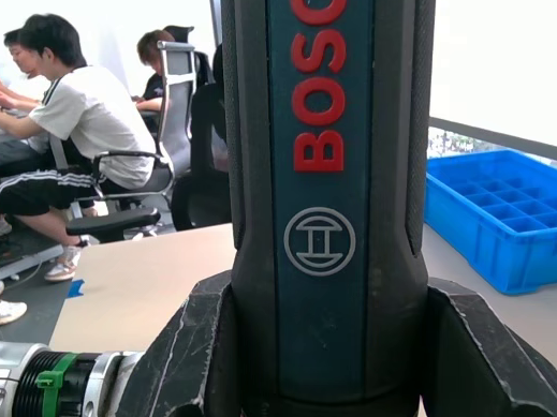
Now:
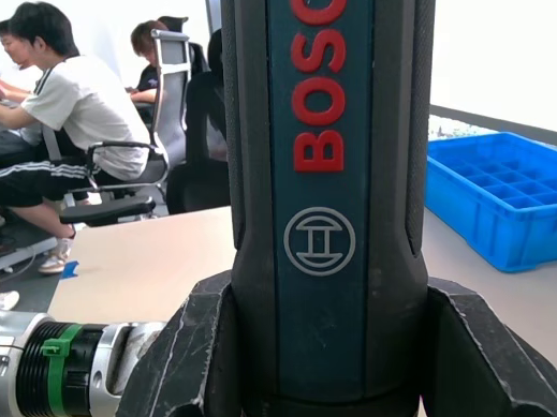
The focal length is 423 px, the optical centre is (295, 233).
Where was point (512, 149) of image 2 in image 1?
[514, 166]
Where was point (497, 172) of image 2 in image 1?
[499, 190]
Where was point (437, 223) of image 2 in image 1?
[439, 241]
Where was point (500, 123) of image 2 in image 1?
[503, 138]
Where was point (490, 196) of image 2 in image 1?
[492, 219]
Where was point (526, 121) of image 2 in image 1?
[529, 136]
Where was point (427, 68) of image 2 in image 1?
on the gripper
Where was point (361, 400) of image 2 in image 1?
on the gripper
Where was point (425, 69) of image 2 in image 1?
on the gripper
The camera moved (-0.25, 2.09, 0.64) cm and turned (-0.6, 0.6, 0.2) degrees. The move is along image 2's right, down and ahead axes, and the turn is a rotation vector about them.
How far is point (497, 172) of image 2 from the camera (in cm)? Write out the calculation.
Match in image 1: (499, 190)
Lens distortion: small
Without the rotation = (499, 190) rotated by (0.6, -0.6, -0.2) degrees = (494, 185)
Parallax in y = 185 - 172 = 13 px
Pixels from centre = 185 - 233 = -48 px
Depth = (focal length · move down - pixels from centre · move ahead) / parallax = (423 · 2.09 - (-48) · 0.64) / 13 = (884.07 - (-30.72)) / 13 = 914.79 / 13 = 70.4 cm
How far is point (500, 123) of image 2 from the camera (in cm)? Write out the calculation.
Match in image 1: (503, 138)
Lens distortion: small
Without the rotation = (503, 138) rotated by (0.6, -0.6, -0.2) degrees = (498, 133)
Parallax in y = 133 - 123 = 10 px
Pixels from centre = 133 - 233 = -100 px
Depth = (focal length · move down - pixels from centre · move ahead) / parallax = (423 · 2.09 - (-100) · 0.64) / 10 = (884.07 - (-64)) / 10 = 948.07 / 10 = 94.8 cm
